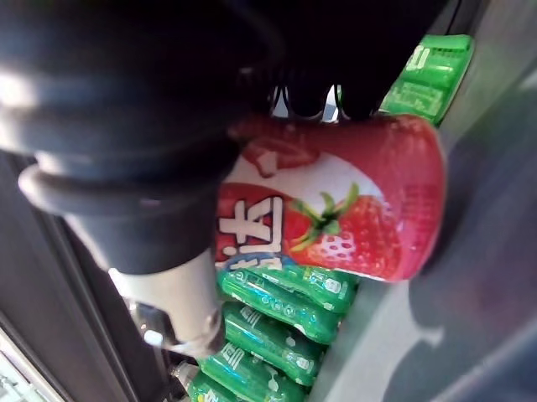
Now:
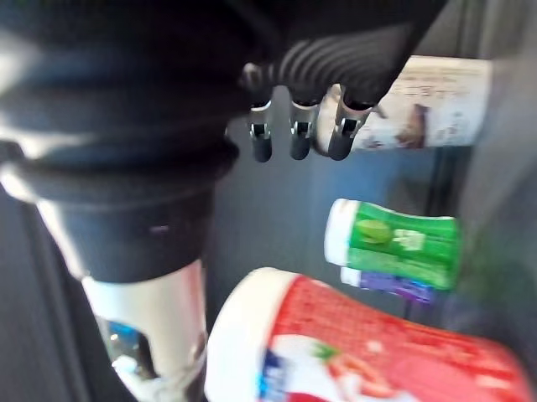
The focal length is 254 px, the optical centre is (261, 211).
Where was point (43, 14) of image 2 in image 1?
on the gripper
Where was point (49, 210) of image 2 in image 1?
on the gripper
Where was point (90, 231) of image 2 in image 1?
on the gripper
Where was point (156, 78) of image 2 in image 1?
on the gripper
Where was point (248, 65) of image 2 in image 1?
on the gripper
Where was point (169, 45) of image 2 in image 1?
on the gripper
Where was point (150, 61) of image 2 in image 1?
on the gripper
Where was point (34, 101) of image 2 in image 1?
on the gripper
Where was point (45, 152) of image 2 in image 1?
on the gripper
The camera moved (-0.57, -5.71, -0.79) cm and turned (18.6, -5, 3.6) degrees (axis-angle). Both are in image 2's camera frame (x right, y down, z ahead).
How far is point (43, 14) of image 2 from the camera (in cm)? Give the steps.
Match in image 1: it moves with the camera, so can't triangulate
Depth ~ 3.5 cm
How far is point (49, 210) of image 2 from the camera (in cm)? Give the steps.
Match in image 1: it moves with the camera, so can't triangulate
Depth ~ 5.5 cm
